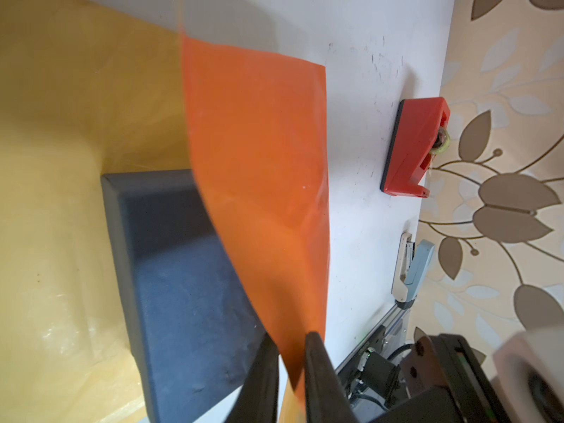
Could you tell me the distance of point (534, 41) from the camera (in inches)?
17.88

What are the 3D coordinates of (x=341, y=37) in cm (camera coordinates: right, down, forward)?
(7.1, -19.0, 27.3)

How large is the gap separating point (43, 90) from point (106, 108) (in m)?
0.026

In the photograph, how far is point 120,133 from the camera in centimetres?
15.3

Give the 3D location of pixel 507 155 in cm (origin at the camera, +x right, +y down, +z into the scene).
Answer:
(51.1, -11.8, 50.9)

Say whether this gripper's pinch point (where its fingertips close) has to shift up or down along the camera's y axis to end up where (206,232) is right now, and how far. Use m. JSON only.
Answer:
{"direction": "up", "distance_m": 0.040}

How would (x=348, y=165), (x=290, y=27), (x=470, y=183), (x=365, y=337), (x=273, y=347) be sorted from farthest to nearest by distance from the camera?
(x=470, y=183) → (x=365, y=337) → (x=348, y=165) → (x=290, y=27) → (x=273, y=347)

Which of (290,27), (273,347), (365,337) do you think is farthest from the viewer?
(365,337)

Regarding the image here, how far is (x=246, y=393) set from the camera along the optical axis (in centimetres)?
6.4

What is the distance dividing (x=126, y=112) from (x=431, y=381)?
0.237 meters

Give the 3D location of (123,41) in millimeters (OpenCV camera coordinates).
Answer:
(-94, -95, 145)

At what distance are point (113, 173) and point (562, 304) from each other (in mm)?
817

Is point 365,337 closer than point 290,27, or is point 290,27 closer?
point 290,27

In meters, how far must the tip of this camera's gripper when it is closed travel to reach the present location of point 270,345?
0.014

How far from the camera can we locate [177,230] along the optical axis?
0.114 m

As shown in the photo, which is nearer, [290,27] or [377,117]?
[290,27]

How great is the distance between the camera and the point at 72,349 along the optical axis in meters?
0.159

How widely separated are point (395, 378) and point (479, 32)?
2.342 ft

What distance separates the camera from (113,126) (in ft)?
0.491

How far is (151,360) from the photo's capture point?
11.8cm

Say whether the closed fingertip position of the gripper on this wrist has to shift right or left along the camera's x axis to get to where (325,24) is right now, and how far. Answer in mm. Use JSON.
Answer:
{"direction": "right", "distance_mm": 45}

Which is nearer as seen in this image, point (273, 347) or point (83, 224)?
point (273, 347)

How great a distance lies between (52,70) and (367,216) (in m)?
0.393

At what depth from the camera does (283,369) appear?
22.2cm

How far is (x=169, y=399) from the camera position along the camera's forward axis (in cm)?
12.8

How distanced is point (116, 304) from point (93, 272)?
0.027 meters

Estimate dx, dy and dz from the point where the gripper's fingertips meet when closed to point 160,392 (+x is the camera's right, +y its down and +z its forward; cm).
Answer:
(-6.5, 3.7, 3.0)
